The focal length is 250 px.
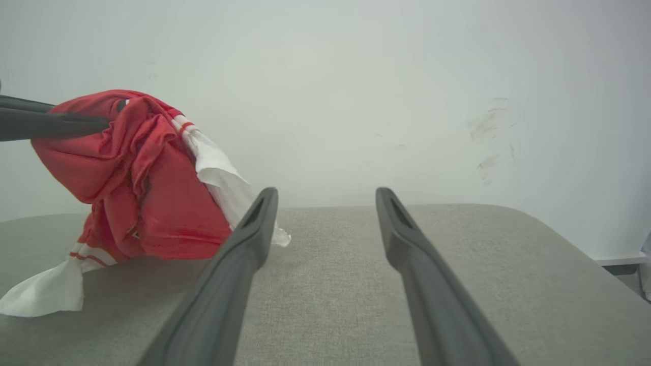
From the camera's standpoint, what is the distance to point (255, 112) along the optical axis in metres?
0.545

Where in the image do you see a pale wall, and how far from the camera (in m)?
(356, 76), 0.509 m

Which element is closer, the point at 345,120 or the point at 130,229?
the point at 130,229

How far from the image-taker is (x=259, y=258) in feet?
0.280

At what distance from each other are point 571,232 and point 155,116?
2.981 ft

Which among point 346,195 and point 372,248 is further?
point 346,195

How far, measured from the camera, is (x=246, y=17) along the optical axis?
477 mm

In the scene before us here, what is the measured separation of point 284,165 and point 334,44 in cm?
28.0

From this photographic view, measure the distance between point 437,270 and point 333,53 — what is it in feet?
1.674

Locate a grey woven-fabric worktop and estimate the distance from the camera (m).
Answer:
[330,284], 0.273 m

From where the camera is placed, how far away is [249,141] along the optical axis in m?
0.570

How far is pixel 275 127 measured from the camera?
55.6 cm

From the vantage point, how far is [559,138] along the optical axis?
53.2cm

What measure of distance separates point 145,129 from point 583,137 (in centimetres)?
79.9

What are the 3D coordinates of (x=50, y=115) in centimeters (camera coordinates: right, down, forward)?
(-19.8, -4.7, 16.8)

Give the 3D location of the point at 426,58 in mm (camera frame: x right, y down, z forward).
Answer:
(204, -243, 490)

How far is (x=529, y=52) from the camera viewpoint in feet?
1.554

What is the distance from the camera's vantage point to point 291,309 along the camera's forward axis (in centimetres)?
24.4

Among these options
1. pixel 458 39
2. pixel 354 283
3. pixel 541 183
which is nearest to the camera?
pixel 354 283
